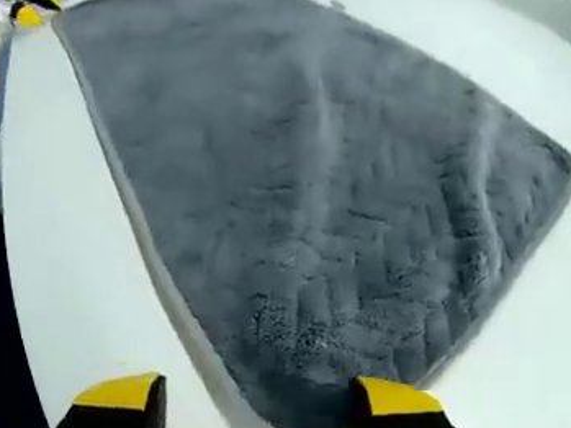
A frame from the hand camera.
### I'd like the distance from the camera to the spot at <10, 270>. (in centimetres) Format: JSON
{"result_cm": 14.8}

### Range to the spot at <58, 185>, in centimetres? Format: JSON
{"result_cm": 19.0}

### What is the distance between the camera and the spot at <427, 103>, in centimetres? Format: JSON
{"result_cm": 25.6}

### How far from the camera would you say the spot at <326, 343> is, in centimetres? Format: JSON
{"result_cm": 13.8}

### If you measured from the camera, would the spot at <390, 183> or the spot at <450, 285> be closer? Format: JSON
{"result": "spot at <450, 285>"}

